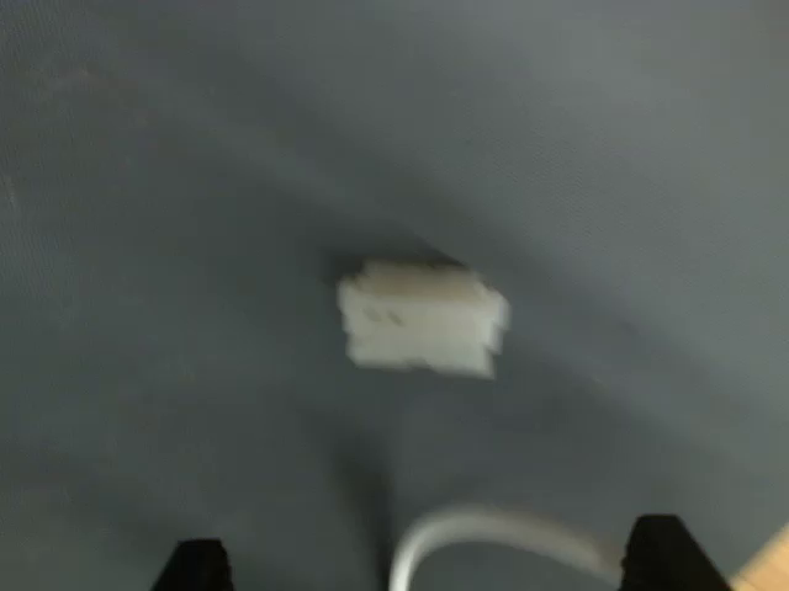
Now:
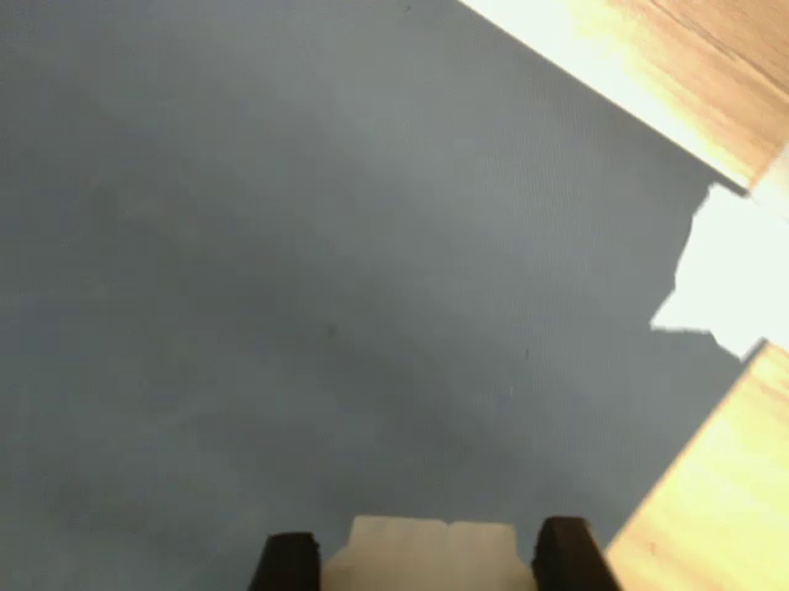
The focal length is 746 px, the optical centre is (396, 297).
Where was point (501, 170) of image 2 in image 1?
[620, 33]
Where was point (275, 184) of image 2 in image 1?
[269, 46]
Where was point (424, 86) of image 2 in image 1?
out of view
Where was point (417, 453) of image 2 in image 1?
[464, 443]
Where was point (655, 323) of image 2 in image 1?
out of view
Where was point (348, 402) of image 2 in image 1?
[370, 369]
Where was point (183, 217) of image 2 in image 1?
[133, 94]
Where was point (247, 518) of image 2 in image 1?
[232, 512]
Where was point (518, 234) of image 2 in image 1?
[637, 137]
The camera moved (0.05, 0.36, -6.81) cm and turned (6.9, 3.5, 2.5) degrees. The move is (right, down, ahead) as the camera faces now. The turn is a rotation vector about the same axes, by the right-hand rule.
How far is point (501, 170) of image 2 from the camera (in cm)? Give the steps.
Same point in image 1: (620, 33)
Lens distortion: small
With the camera's turn undone = (620, 33) rotated by (-6.9, -3.5, -2.5) degrees = (555, 126)
Parallax in x = 555 - 501 = 54 px
Pixels from centre = 555 - 396 = 159 px
Depth = (focal length * move right - pixels from centre * move ahead) / parallax = (746 * 0.05 - 159 * (-6.81)) / 54 = (37.3 - (-1082.79)) / 54 = 1120.09 / 54 = 20.7 cm
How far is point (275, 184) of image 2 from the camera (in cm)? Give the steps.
Same point in image 1: (269, 46)
Lens distortion: small
With the camera's turn undone = (269, 46) rotated by (-6.9, -3.5, -2.5) degrees = (218, 147)
Parallax in x = 218 - 275 = -57 px
Pixels from centre = 218 - 396 = -178 px
Depth = (focal length * move right - pixels from centre * move ahead) / parallax = (746 * 0.05 - (-178) * (-6.81)) / (-57) = (37.3 - 1212.18) / (-57) = -1174.88 / (-57) = 20.6 cm
